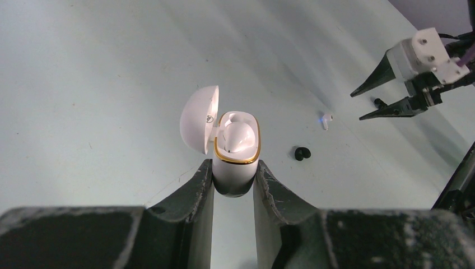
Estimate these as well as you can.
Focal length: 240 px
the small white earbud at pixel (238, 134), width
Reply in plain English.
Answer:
0.015 metres
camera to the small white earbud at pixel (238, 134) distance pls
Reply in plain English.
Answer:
It's roughly 0.111 metres from the lens.
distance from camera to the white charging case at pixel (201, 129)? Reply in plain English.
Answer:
The camera is 0.107 metres from the white charging case at pixel (201, 129).
